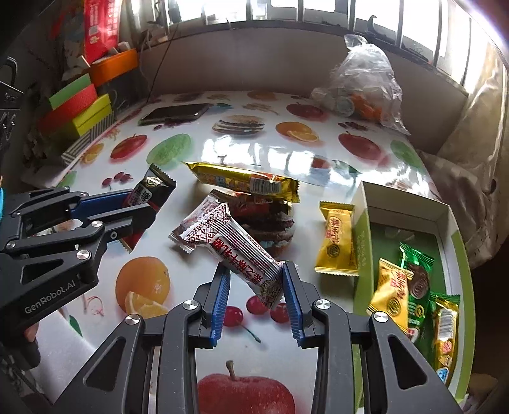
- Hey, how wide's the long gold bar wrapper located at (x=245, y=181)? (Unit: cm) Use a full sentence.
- Side to side, the width of the long gold bar wrapper located at (x=245, y=181) is about 2.2 cm.
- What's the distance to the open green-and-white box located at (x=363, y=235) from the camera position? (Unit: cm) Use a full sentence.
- The range from the camera to the open green-and-white box located at (x=363, y=235) is 15.3 cm.
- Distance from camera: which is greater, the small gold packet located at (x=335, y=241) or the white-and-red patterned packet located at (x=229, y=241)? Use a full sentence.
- Of the small gold packet located at (x=335, y=241) and the white-and-red patterned packet located at (x=229, y=241), the one sitting further away is the small gold packet.
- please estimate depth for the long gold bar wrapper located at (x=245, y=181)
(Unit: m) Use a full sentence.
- Seen from the camera, the long gold bar wrapper located at (x=245, y=181) lies at a depth of 0.185 m.
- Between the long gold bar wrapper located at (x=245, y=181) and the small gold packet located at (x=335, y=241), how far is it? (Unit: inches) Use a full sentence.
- The segment joining the small gold packet located at (x=335, y=241) and the long gold bar wrapper located at (x=245, y=181) has a length of 3.9 in.
